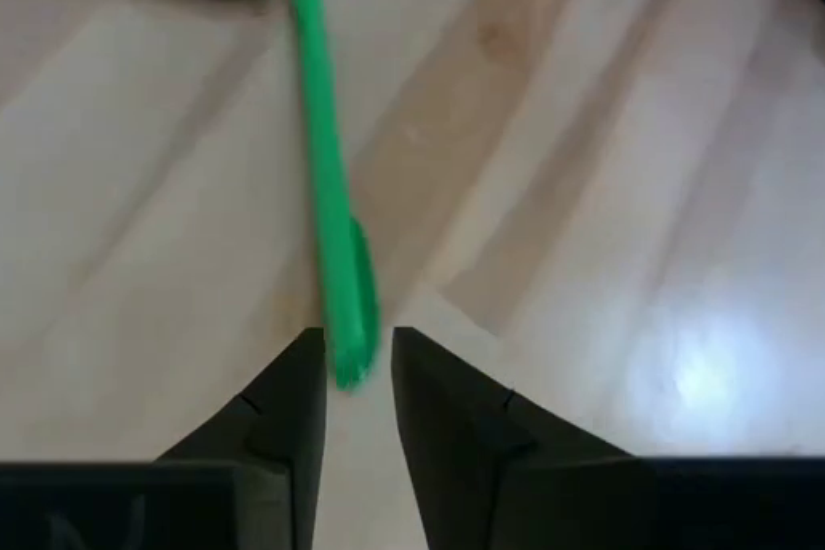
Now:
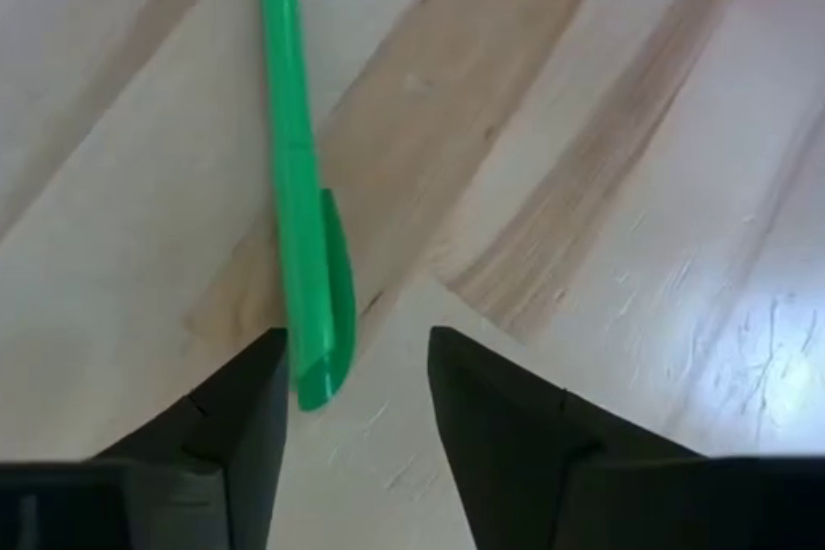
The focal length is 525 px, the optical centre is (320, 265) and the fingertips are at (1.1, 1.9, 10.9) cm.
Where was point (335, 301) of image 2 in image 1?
[363, 305]
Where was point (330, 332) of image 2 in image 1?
[360, 328]
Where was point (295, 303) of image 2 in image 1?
[332, 307]
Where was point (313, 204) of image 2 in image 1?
[345, 228]
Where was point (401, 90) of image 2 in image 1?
[406, 142]
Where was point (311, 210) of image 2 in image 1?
[343, 233]
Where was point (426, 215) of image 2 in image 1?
[427, 239]
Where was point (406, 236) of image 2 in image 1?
[412, 255]
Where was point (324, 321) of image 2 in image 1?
[355, 319]
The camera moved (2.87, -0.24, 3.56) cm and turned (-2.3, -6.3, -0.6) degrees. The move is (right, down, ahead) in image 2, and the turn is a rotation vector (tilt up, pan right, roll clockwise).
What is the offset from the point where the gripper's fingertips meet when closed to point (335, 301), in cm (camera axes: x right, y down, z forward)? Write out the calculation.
In image 1: (363, 305)
Lens distortion: small
Without the rotation = (363, 305) rotated by (2.3, 6.3, 0.6) degrees = (421, 285)
Disparity in x = 421 - 335 = 86 px
Pixels from centre = 421 - 320 = 101 px
Depth = (focal length * move right - pixels from centre * move ahead) / disparity = (525 * 2.87 - 101 * 3.56) / 86 = (1506.75 - 359.56) / 86 = 1147.19 / 86 = 13.3 cm
Right of the camera = (x - centre x) * depth / focal length = (335 - 320) * 13.3 / 525 = 0.4 cm
Down from the camera = (y - centre y) * depth / focal length = (301 - 265) * 13.3 / 525 = 0.9 cm
From the fingertips = (right, down, depth) - fingertips = (0.4, 0.9, 13.3) - (1.1, 1.9, 10.9) = (-0.7, -1.0, 2.4) cm
Is that point where the fingertips would close? no
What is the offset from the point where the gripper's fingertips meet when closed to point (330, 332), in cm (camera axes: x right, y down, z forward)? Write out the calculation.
In image 1: (360, 328)
Lens distortion: small
Without the rotation = (360, 328) rotated by (2.3, 6.3, 0.6) degrees = (418, 308)
Disparity in x = 418 - 330 = 88 px
Pixels from centre = 418 - 320 = 98 px
Depth = (focal length * move right - pixels from centre * move ahead) / disparity = (525 * 2.87 - 98 * 3.56) / 88 = (1506.75 - 348.88) / 88 = 1157.87 / 88 = 13.2 cm
Right of the camera = (x - centre x) * depth / focal length = (330 - 320) * 13.2 / 525 = 0.3 cm
Down from the camera = (y - centre y) * depth / focal length = (332 - 265) * 13.2 / 525 = 1.7 cm
From the fingertips = (right, down, depth) - fingertips = (0.3, 1.7, 13.2) - (1.1, 1.9, 10.9) = (-0.8, -0.2, 2.3) cm
Is that point where the fingertips would close? no
